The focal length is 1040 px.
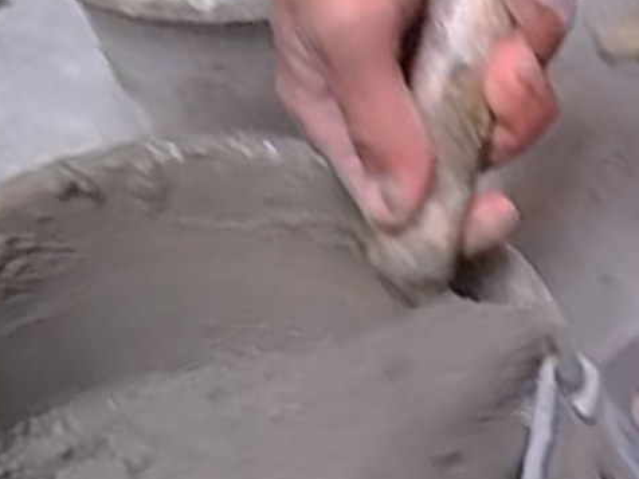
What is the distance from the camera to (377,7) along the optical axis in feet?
0.879

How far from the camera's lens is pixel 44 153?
65.0 cm

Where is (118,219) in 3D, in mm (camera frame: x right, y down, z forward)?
(-77, -8, 397)

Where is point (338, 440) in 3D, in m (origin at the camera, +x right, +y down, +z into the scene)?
(0.005, 0.051, 0.263)

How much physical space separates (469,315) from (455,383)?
0.093 feet

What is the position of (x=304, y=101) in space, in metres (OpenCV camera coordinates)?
(-0.005, -0.041, 0.310)

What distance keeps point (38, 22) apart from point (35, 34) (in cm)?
1.4

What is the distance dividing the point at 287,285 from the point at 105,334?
7.6cm

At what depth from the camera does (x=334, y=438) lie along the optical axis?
0.865ft

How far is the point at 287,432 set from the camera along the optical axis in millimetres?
277

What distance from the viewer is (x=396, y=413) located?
262mm

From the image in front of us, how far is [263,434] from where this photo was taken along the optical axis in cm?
28.3

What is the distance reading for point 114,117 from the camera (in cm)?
66.8

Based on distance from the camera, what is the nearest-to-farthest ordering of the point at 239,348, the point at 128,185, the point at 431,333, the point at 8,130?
the point at 431,333 → the point at 128,185 → the point at 239,348 → the point at 8,130

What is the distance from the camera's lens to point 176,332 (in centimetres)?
42.7

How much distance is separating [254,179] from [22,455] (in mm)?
139

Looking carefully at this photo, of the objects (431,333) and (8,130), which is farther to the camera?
(8,130)

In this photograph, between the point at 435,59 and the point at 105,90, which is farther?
the point at 105,90

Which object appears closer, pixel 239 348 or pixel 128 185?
pixel 128 185

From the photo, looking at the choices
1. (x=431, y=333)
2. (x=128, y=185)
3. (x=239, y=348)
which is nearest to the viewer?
(x=431, y=333)

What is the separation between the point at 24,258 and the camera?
0.382 m

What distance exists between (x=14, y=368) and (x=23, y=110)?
0.318 m
